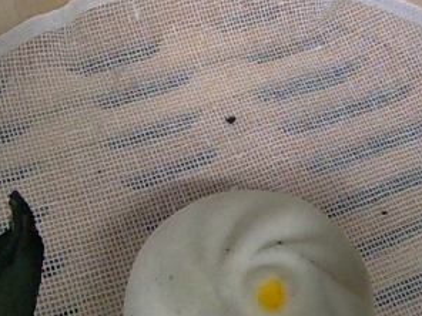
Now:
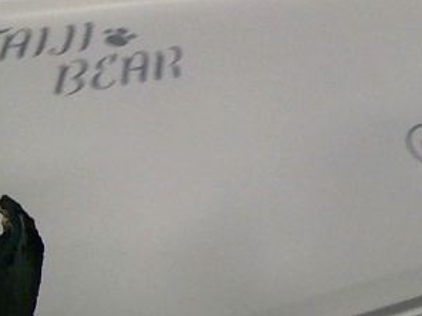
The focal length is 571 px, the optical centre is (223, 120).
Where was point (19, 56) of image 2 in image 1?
out of view
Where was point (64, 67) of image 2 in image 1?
out of view
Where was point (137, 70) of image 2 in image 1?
out of view
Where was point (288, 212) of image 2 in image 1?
out of view
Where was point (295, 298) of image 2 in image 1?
out of view
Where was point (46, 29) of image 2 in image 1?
out of view
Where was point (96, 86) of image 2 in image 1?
out of view
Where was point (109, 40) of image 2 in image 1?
out of view
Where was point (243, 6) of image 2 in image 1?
out of view
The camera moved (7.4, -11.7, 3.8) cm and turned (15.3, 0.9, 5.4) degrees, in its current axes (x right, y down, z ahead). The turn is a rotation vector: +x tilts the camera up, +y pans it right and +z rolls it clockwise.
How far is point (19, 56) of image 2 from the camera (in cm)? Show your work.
In image 1: out of view, so can't triangulate
Depth ≈ 35.6 cm
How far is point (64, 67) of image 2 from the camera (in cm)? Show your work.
In image 1: out of view, so can't triangulate
Depth ≈ 35.3 cm
